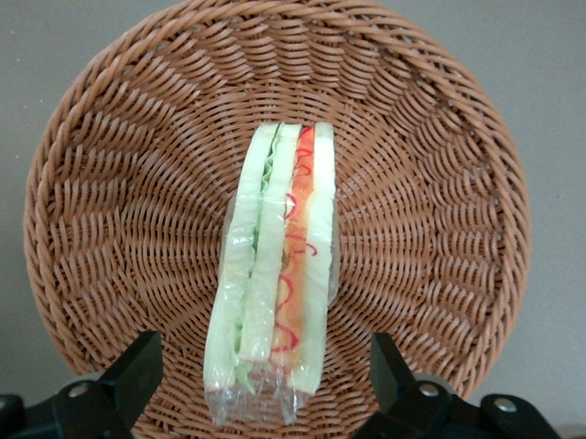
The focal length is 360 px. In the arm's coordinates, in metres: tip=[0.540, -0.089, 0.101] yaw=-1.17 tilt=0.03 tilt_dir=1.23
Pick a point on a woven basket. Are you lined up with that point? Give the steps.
Woven basket: pixel (135, 173)
Spot straight below the gripper: (269, 337)
Error right in the image ≈ -0.098 m
Error up in the image ≈ 0.076 m
Image right, in the arm's axes = (cos(yaw), sin(yaw)) = (cos(-1.17), sin(-1.17)) = (0.390, -0.921)
Image up, in the arm's axes = (-sin(yaw), cos(yaw)) = (0.921, 0.390)
Move = error right · image right + error up · image up = -0.098 · (0.390, -0.921) + 0.076 · (0.921, 0.390) = (0.032, 0.120) m
Goal = tip + move = (0.540, -0.089) + (0.032, 0.120) = (0.572, 0.031) m
Length of the move = √(0.032² + 0.120²) = 0.124 m
Lined up (within 0.02 m)? 0.124 ≥ 0.02, so no
